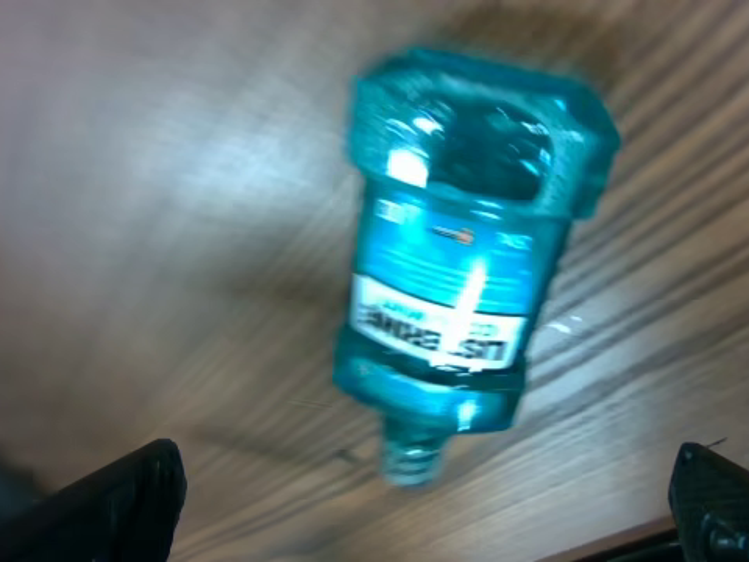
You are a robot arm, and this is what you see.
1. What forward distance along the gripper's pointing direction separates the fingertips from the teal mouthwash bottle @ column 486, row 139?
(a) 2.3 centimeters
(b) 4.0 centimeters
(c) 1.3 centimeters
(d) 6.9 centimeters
d
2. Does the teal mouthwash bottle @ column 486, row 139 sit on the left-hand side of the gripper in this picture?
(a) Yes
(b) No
b
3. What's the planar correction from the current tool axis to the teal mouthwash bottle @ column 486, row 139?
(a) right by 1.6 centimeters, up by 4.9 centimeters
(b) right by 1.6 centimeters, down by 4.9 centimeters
a
